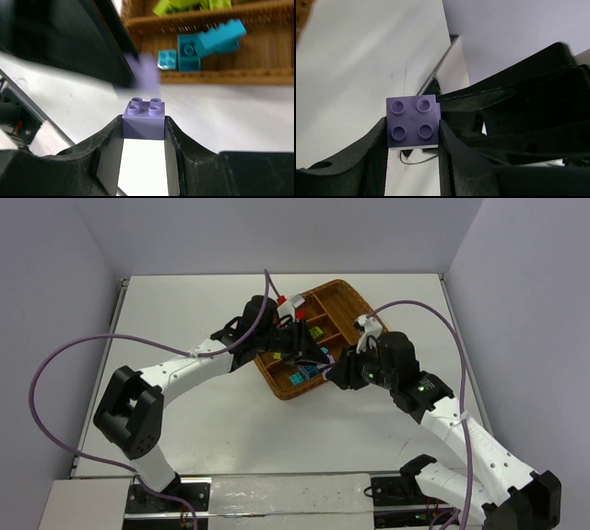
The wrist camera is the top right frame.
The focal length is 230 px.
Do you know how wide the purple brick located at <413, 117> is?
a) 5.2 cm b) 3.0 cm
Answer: b
